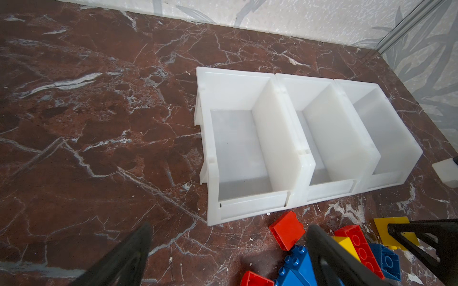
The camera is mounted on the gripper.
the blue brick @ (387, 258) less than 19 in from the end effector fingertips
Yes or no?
Yes.
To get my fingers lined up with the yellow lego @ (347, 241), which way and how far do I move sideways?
Right 16.5 cm.
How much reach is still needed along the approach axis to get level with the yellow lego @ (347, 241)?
Approx. 7.6 cm.
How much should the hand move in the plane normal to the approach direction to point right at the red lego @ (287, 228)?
Right 8.2 cm; down 11.1 cm.
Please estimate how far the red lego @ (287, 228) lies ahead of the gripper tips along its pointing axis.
Approx. 8.5 cm.
